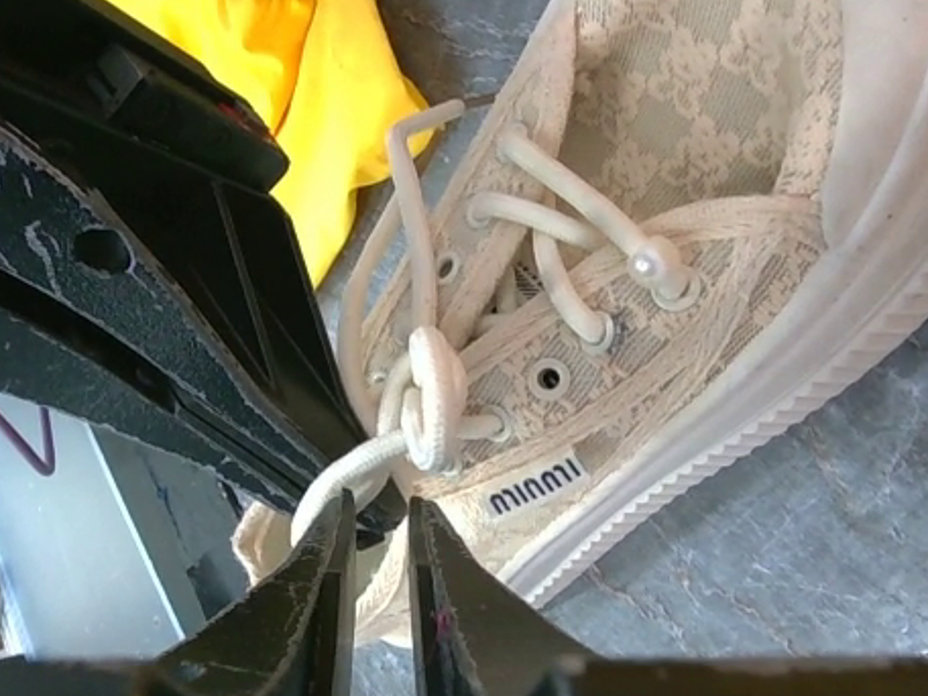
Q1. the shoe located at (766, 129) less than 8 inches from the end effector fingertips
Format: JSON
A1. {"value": true}

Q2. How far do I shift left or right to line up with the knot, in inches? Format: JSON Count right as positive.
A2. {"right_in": 0.3}

